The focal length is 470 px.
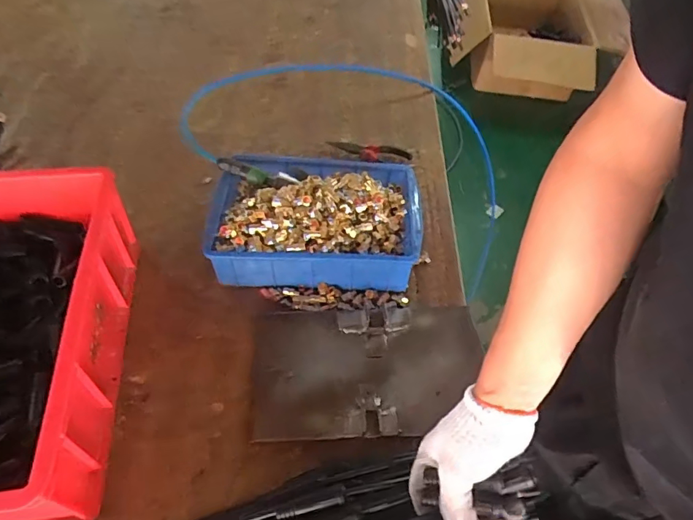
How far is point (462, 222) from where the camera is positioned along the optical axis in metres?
1.860

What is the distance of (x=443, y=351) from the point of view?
0.641m

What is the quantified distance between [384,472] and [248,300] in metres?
0.308

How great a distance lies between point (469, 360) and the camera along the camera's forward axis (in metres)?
0.636

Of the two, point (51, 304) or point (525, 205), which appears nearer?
point (51, 304)

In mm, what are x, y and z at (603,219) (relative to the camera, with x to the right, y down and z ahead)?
(205, -33, 378)

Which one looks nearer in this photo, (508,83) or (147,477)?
(147,477)

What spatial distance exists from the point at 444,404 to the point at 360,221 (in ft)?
0.886

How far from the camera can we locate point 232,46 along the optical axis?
1.103 meters

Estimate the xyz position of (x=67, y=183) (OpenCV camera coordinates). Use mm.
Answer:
(-357, -98, 606)

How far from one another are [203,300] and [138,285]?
0.090 meters

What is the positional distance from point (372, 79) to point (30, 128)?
0.686 metres

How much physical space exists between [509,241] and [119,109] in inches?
65.40

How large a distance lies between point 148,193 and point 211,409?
41.6 centimetres

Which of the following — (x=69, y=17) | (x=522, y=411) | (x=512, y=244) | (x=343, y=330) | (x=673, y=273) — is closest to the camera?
(x=673, y=273)

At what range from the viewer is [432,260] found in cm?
75.0

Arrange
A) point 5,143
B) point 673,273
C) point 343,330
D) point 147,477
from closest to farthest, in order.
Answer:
point 673,273, point 147,477, point 343,330, point 5,143

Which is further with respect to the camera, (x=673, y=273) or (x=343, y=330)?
(x=343, y=330)

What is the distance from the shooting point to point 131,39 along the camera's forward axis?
1167 millimetres

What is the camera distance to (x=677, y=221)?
0.934 feet

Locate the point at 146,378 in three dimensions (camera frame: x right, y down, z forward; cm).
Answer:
(-25.3, 15.0, 60.1)

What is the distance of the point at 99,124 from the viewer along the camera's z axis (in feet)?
3.049

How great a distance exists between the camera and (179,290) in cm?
68.4
